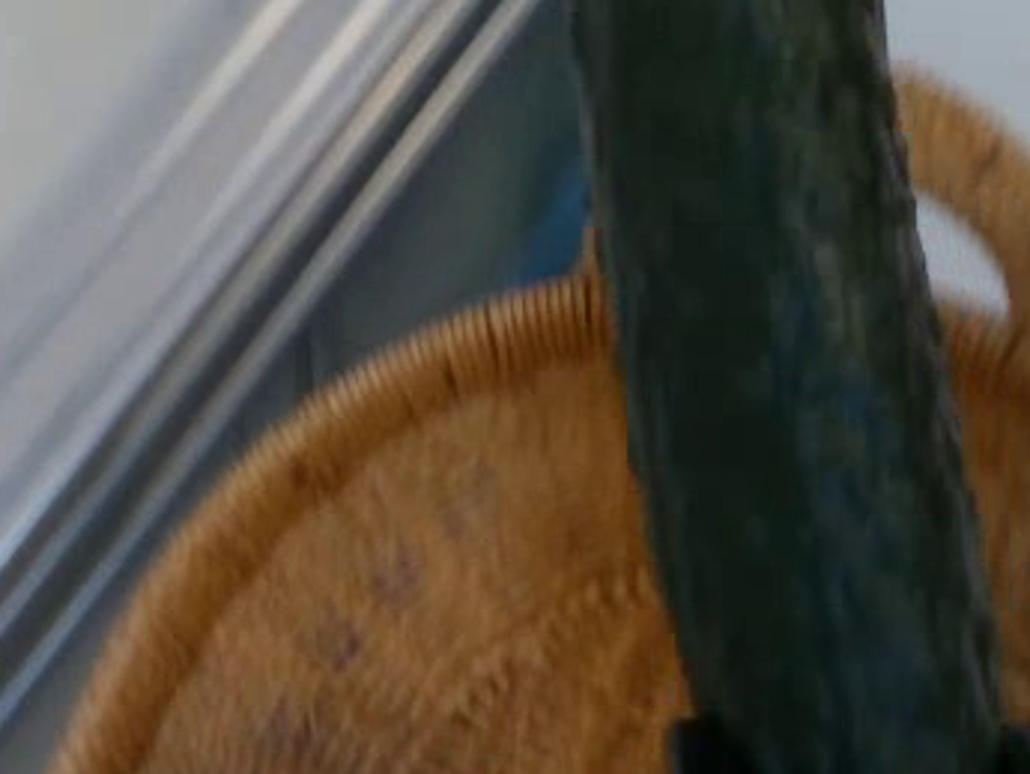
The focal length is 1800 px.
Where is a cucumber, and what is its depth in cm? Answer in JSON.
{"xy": [786, 395], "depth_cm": 16.0}
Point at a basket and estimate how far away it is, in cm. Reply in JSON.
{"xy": [380, 578], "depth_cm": 43.0}
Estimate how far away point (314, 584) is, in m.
0.42
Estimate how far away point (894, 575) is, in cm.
16.1
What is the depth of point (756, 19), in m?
0.16
